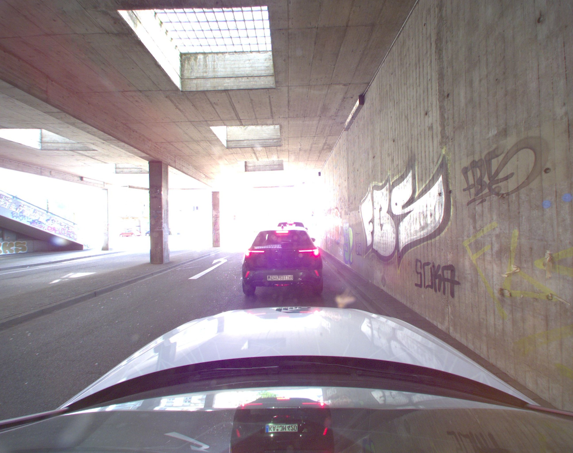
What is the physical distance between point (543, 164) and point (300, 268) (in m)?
3.64

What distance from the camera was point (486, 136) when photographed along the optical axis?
2212 mm

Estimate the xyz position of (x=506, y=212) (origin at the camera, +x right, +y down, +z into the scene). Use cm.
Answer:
(204, -11, 203)

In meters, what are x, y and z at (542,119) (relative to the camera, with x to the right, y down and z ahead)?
(2.03, -0.84, 1.73)

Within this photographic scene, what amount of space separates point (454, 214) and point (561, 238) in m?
1.07

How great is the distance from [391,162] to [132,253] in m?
16.6

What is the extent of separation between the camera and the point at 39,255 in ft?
42.1

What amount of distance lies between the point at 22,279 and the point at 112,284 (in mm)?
4377

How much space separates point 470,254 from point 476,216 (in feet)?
1.38

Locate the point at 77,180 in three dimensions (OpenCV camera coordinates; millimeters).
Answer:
(-13340, -2749, 13394)

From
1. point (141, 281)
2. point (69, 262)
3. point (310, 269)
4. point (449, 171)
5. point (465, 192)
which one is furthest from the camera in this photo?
point (69, 262)

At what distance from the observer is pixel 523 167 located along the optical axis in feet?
6.15

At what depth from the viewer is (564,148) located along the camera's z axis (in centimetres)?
160

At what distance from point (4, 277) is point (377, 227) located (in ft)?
39.0

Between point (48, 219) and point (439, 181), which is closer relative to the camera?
point (439, 181)

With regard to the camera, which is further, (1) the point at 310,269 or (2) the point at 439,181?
(1) the point at 310,269

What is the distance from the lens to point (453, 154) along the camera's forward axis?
266cm

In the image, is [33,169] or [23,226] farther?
[23,226]

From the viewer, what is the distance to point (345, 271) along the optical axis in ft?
22.1

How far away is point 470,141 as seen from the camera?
7.97ft

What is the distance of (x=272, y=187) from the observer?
700 inches

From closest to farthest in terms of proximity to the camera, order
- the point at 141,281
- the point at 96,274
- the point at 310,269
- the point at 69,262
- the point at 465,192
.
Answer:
the point at 465,192, the point at 310,269, the point at 141,281, the point at 96,274, the point at 69,262

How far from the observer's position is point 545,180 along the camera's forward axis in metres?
1.72
